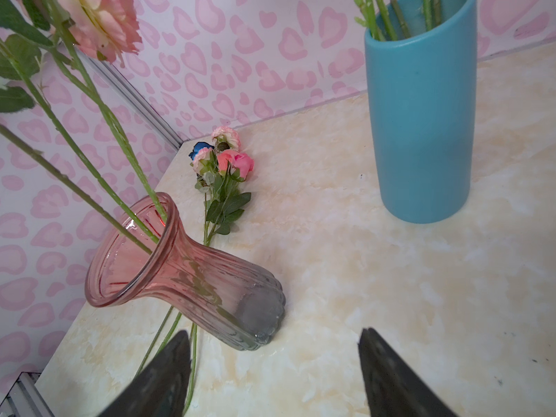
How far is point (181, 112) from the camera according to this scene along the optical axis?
0.765 meters

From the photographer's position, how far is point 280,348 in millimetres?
305

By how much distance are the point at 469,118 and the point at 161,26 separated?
660 millimetres

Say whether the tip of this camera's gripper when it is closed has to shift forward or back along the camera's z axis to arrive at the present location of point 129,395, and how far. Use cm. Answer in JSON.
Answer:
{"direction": "back", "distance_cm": 3.2}

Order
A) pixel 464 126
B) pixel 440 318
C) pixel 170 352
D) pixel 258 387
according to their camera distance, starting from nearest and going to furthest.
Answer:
pixel 170 352 → pixel 464 126 → pixel 440 318 → pixel 258 387

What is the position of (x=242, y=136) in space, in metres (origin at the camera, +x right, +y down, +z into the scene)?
(-0.101, -0.187, 0.652)

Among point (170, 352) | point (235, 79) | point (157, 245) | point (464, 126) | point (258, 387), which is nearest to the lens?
point (170, 352)

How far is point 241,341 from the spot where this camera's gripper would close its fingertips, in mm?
219

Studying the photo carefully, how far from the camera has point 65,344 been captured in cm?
53.1

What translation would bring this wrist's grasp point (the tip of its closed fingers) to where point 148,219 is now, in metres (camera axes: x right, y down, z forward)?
(-0.123, -0.040, 0.130)

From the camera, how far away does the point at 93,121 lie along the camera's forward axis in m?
0.678

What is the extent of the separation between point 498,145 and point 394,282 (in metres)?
0.221

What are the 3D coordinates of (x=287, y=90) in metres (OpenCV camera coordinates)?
(0.023, -0.279, 0.592)

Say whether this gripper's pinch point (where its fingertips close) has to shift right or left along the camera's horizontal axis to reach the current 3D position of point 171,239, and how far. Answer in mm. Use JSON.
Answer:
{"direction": "left", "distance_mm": 80}

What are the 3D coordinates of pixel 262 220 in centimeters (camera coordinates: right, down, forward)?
(-3.0, 2.2, 44.4)

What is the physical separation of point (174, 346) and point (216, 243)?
0.399 meters

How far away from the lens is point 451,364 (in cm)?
22.5

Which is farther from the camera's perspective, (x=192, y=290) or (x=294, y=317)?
(x=294, y=317)

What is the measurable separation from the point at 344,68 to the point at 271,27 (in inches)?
6.81

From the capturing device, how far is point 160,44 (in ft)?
1.948

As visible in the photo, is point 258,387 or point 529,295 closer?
point 529,295

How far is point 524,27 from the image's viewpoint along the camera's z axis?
0.381 metres

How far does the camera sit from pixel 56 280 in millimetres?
605

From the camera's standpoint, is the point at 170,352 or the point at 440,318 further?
the point at 440,318

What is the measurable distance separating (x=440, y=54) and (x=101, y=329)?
689mm

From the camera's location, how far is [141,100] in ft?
2.501

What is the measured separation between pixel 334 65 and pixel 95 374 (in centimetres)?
75.6
